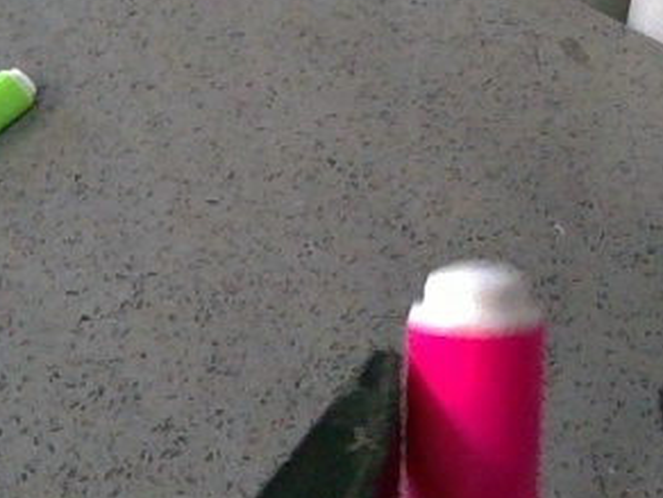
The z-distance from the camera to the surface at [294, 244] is 0.28 metres.
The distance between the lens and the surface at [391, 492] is 0.09 metres.
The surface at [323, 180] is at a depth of 0.30 metres.
